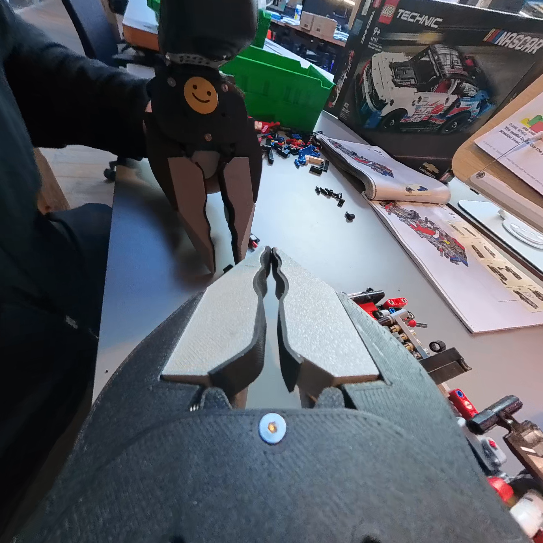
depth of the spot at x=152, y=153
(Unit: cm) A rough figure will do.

About 18 cm

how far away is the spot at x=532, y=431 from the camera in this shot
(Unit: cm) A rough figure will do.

About 11 cm

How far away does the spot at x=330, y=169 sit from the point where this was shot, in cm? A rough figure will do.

About 45 cm

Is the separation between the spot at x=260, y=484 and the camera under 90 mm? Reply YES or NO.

YES

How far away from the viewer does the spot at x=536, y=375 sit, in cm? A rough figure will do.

About 23 cm

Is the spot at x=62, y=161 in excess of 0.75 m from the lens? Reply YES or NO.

YES

